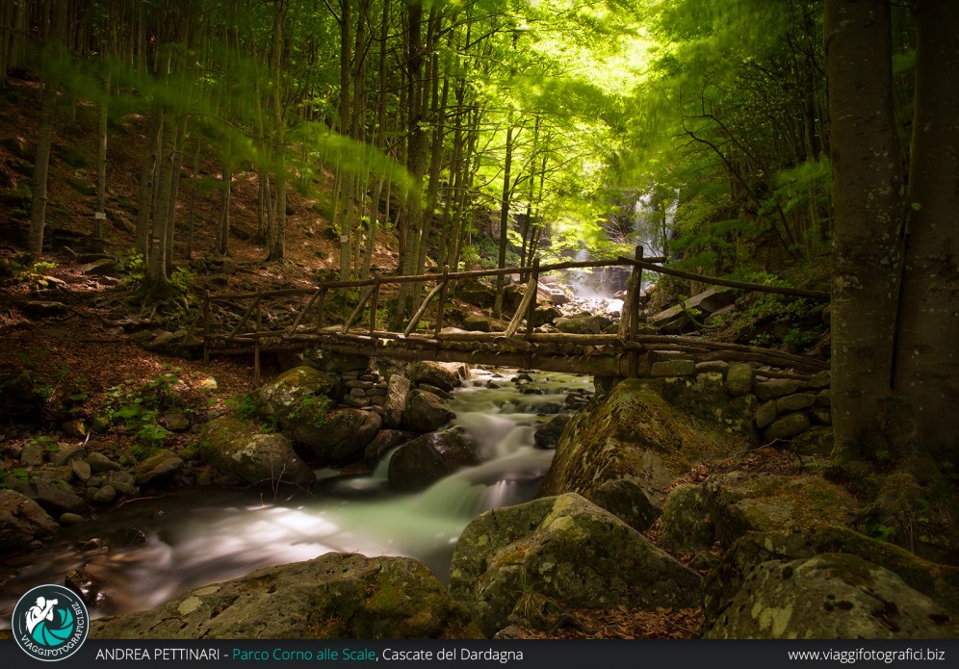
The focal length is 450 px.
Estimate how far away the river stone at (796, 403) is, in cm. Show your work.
Edge pixels: (776, 406), (816, 398)
Real span ≈ 38.5 cm
Span in pixels = sqrt((816 - 776)^2 + (406 - 398)^2) = 41 px
Depth = focal length * real span / span in pixels = 450 * 38.5 / 41 = 422.6 cm
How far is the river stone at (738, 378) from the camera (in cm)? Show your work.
Edge pixels: (738, 362), (738, 396)
Real span ≈ 35.6 cm
Span in pixels = 396 - 362 = 34 px
Depth = focal length * real span / span in pixels = 450 * 35.6 / 34 = 471.2 cm
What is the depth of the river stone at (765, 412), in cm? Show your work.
Edge pixels: (765, 402), (765, 427)
Real span ≈ 25.2 cm
Span in pixels = 427 - 402 = 25 px
Depth = focal length * real span / span in pixels = 450 * 25.2 / 25 = 453.6 cm
